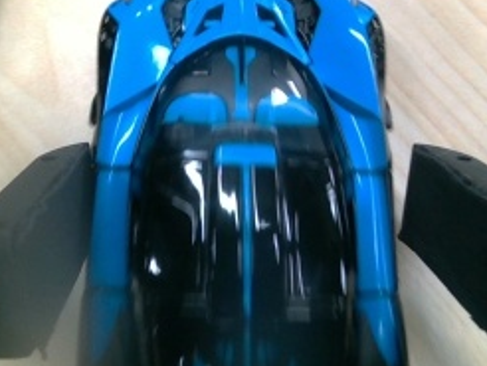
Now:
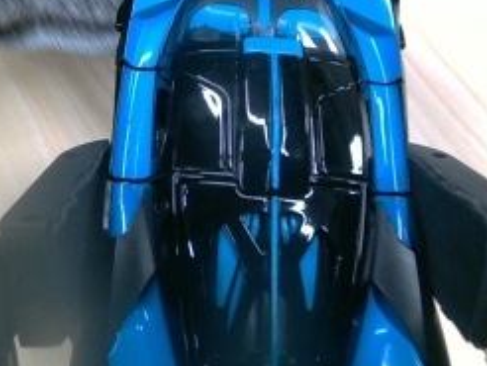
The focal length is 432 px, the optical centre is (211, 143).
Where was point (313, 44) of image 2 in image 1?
moved
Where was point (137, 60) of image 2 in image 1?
moved
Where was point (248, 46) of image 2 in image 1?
moved
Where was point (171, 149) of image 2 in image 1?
moved
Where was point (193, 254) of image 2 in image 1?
moved
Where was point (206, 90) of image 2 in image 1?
moved
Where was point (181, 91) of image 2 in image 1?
moved
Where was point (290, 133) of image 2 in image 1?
moved
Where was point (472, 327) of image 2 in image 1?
on the gripper
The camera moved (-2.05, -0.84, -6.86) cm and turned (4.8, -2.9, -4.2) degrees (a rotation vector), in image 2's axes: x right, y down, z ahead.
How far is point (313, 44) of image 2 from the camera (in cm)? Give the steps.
Same point in image 1: it moved, so can't triangulate
Estimated depth ~ 8.2 cm
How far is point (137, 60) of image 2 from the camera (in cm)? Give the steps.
Same point in image 1: it moved, so can't triangulate
Estimated depth ~ 8.1 cm
